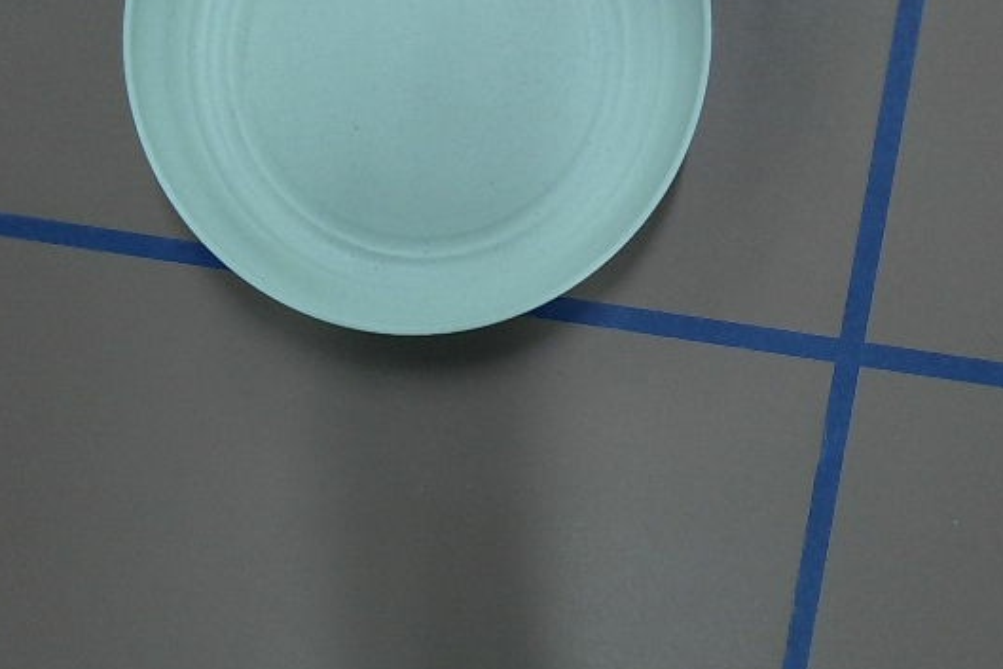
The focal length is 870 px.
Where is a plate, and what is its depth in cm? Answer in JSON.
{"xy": [416, 95], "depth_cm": 36.2}
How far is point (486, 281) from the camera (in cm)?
35.2
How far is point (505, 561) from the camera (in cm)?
37.6
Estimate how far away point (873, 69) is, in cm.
35.6
